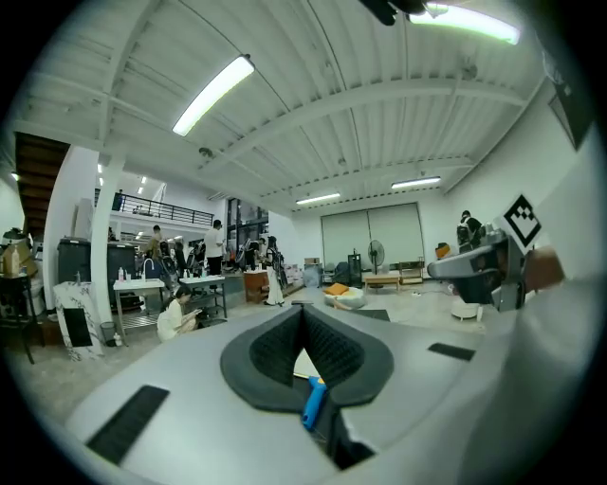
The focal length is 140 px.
1. Who's farther from the camera here, the spot at (379, 231) or the spot at (292, 298)? Reply in plain English.
From the camera's viewpoint, the farther of the spot at (379, 231) and the spot at (292, 298) is the spot at (379, 231).
2. Let me know the depth of the spot at (347, 244). Reply in plain English.
The picture puts the spot at (347, 244) at a depth of 4.97 m.
3. What distance separates the spot at (323, 253) from the camera? Reply in plain English.
Looking through the camera, the spot at (323, 253) is about 5.27 m away.
4. I'd like to know which is nearer the camera: the spot at (315, 296) or the spot at (269, 144). Reply in plain English.
Out of the spot at (315, 296) and the spot at (269, 144), closest to the camera is the spot at (269, 144).
